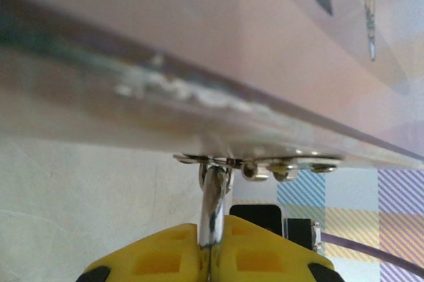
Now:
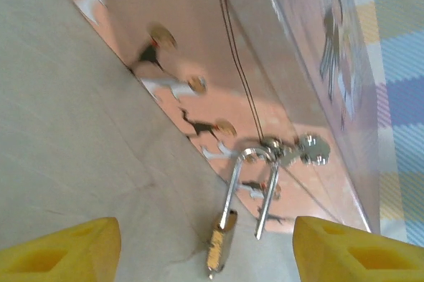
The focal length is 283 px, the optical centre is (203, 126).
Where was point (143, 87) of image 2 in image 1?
out of view
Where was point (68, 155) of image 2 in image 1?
out of view
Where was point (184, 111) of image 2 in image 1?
out of view
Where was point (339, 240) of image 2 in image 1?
on the gripper
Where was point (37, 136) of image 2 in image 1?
out of view
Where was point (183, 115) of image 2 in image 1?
out of view
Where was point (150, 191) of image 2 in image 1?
out of view
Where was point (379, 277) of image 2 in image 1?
on the gripper
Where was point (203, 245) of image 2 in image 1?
out of view
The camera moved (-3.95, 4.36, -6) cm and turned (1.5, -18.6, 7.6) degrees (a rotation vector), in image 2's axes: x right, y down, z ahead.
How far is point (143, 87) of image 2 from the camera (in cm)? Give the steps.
In image 1: out of view, so can't triangulate
Estimated depth ≈ 15.6 cm
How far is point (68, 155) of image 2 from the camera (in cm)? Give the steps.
In image 1: out of view, so can't triangulate
Estimated depth ≈ 11.9 cm
